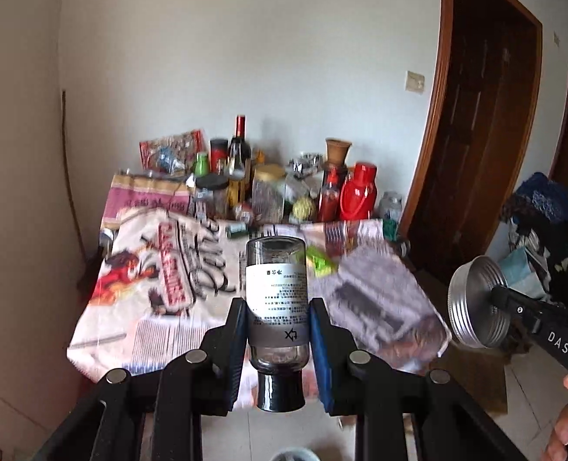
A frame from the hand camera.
Q1. Is it more than 80 centimetres from the camera to point (505, 199)?
A1. yes

Q2. So how much further back is point (494, 122) than point (189, 115), then? Reply in plain English.
A2. Along the optical axis, point (494, 122) lies beyond point (189, 115) by 36.5 centimetres.

Q3. Could you estimate how much farther point (436, 194) is from the camera than point (144, 389)? Reply in plain English.
A3. The distance from the camera to point (436, 194) exceeds that to point (144, 389) by 180.1 centimetres.

Q4. For this photo, is point (310, 20) or point (120, 372) closer to the camera? Reply in plain English.
A4. Of the two, point (310, 20) and point (120, 372), the one nearest the camera is point (120, 372).

